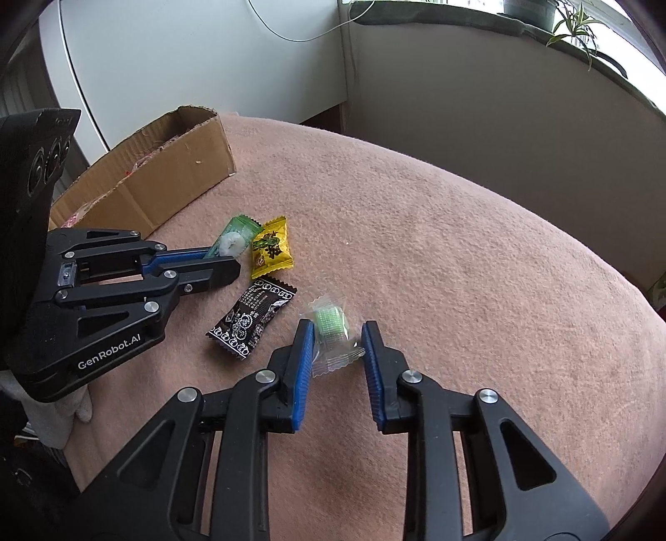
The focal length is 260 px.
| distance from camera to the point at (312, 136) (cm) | 25.3 |
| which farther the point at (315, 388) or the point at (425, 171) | point at (425, 171) |
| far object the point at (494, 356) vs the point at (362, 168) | point at (362, 168) |
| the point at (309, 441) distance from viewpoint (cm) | 9.7 |
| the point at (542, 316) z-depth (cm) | 11.6 |
